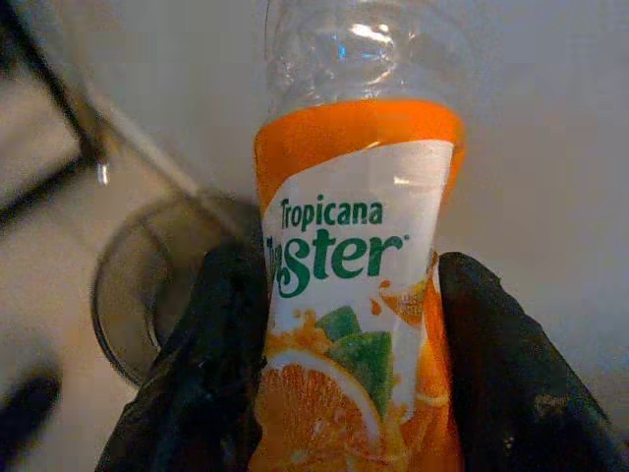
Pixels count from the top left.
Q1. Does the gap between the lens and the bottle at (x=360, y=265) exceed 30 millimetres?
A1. yes

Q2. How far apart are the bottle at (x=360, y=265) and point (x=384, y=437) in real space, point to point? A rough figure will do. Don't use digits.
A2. twenty-seven millimetres

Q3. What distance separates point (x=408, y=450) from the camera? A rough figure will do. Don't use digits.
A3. sixty-three millimetres

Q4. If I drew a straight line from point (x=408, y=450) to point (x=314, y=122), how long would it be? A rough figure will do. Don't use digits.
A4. fifty-six millimetres

